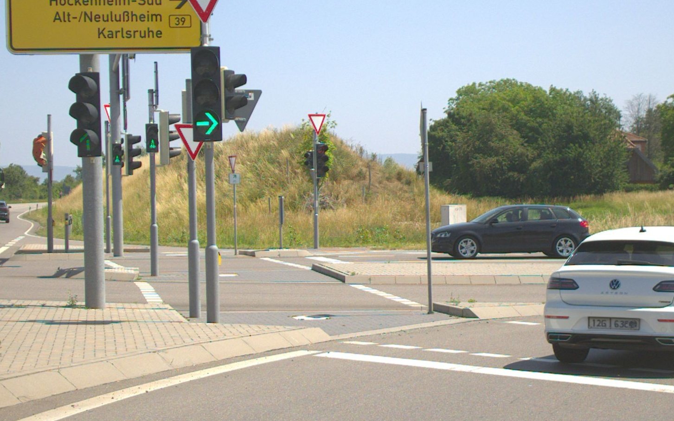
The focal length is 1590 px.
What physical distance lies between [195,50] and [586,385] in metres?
9.04

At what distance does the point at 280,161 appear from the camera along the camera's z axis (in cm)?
7567

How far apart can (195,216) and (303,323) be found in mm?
55282

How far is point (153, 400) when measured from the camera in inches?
494

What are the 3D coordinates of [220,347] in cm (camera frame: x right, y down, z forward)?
(-118, 138, 1614)

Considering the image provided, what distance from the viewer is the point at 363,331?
1999cm

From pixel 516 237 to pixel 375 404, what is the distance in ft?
94.6

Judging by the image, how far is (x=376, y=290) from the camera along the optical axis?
29.2m

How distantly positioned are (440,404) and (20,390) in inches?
129

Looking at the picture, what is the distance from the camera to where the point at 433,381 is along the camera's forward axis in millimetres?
14358

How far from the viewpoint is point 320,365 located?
15883 mm

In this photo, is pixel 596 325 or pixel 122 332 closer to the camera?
pixel 596 325

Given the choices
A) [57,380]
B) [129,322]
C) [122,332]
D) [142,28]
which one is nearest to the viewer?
[57,380]

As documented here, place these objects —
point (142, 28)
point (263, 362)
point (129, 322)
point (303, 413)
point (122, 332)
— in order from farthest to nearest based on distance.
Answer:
point (142, 28), point (129, 322), point (122, 332), point (263, 362), point (303, 413)

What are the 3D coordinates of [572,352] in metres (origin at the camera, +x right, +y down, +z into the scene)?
(2.29, 1.37, 15.40)

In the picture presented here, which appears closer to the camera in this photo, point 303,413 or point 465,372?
point 303,413

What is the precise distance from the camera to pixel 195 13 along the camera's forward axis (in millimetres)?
21565

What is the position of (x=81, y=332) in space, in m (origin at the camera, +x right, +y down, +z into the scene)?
(-2.75, 1.30, 17.13)

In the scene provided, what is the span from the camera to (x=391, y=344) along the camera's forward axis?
1824cm

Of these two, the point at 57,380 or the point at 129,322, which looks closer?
the point at 57,380

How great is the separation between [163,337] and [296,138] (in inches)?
2411

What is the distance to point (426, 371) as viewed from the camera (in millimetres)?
15294

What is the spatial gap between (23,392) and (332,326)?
889 centimetres
